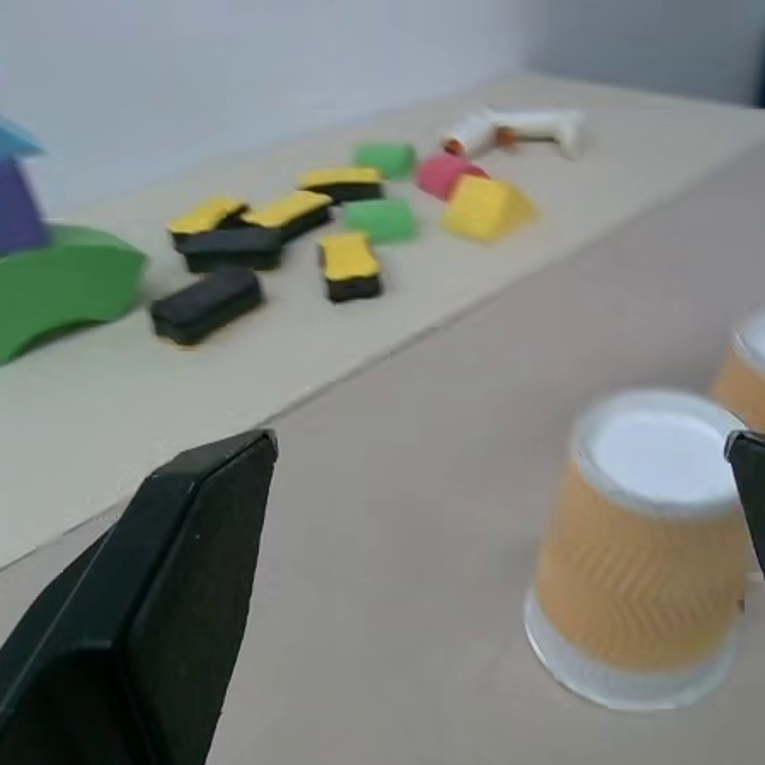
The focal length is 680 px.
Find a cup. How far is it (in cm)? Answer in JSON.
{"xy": [632, 609], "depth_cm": 19.6}
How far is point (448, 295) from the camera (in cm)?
43.7
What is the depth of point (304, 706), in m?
0.219
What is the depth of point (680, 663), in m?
0.212
